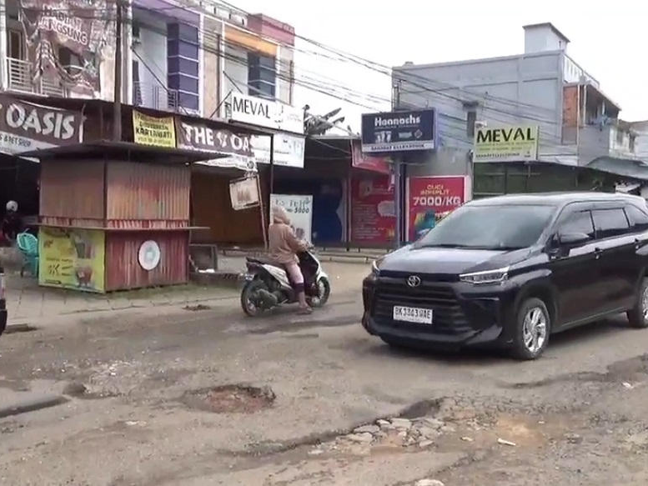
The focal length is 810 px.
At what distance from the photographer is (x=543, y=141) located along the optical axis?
41186 millimetres

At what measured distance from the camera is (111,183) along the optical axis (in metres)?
13.2

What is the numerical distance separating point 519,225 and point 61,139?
9.09m

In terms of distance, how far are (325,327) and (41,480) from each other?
6.19 m

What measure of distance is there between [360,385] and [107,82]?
15.9 m

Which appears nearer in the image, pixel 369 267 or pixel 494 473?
pixel 494 473

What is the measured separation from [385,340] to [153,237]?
685cm

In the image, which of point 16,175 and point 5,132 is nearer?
point 5,132

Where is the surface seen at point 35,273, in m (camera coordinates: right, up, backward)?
(-5.49, -0.57, -15.32)

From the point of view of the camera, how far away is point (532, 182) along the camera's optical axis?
28.6 meters

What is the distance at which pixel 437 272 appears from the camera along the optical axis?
7934 mm

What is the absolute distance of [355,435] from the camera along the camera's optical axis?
224 inches

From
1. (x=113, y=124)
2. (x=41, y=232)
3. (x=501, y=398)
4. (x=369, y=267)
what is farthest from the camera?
(x=369, y=267)

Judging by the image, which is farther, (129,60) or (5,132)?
(129,60)

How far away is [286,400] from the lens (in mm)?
6622

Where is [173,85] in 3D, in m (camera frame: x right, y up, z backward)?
(-4.27, 4.48, -22.94)

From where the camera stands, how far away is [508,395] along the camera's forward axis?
22.3 feet

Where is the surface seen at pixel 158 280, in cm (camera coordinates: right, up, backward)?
(-294, -67, -1430)

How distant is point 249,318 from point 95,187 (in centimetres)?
377

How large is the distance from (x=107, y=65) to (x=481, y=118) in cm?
2719

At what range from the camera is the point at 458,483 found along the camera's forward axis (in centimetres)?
470

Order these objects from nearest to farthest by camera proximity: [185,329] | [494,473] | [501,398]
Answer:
[494,473] → [501,398] → [185,329]

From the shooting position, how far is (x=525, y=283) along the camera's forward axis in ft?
26.4
